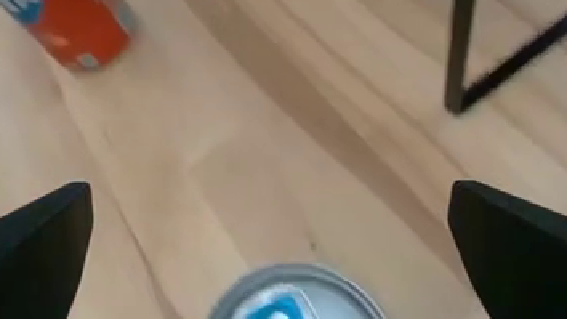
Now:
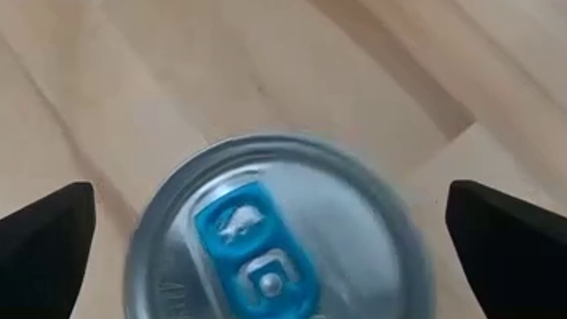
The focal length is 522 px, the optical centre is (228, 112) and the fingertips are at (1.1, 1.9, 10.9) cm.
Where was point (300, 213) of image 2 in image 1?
out of view
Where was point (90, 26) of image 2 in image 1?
[178, 185]
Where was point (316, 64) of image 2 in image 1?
[360, 229]
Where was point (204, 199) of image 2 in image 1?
[255, 305]
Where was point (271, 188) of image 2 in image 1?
[300, 301]
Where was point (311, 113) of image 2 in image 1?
[353, 268]
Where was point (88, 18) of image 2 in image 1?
[178, 179]
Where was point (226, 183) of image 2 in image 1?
[270, 295]
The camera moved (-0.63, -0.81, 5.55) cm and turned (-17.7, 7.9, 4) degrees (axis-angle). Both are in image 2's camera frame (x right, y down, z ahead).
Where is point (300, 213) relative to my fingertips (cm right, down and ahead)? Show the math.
Match in image 1: out of view, so can't triangulate
Depth by eye ≈ 8.8 cm
Right of the camera = (x - centre x) · depth / focal length = (300 - 228) · 8.8 / 522 = 1.2 cm
Down from the camera = (y - centre y) · depth / focal length = (213 - 112) · 8.8 / 522 = 1.7 cm
Offset = (right, down, depth) - fingertips = (1.2, 1.7, 8.8) - (1.1, 1.9, 10.9) = (0.1, -0.2, -2.1) cm
Is that point where the fingertips would close? yes
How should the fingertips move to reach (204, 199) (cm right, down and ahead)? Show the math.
Match in image 1: (255, 305)
Lens distortion: small
Corrected for the turn = (255, 305) rotated by (17.7, -7.9, -4) degrees = (190, 136)
Disparity in y = 136 - 199 = -63 px
Pixels from centre = 136 - 112 = 24 px
Depth = (focal length · move down - pixels from centre · move ahead) / disparity = (522 · (-0.81) - 24 · 5.55) / (-63) = (-422.82 - 133.2) / (-63) = -556.02 / (-63) = 8.8 cm
Right of the camera = (x - centre x) · depth / focal length = (204 - 228) · 8.8 / 522 = -0.4 cm
Down from the camera = (y - centre y) · depth / focal length = (199 - 112) · 8.8 / 522 = 1.5 cm
Offset = (right, down, depth) - fingertips = (-0.4, 1.5, 8.8) - (1.1, 1.9, 10.9) = (-1.5, -0.4, -2.1) cm
Is that point where the fingertips would close? maybe
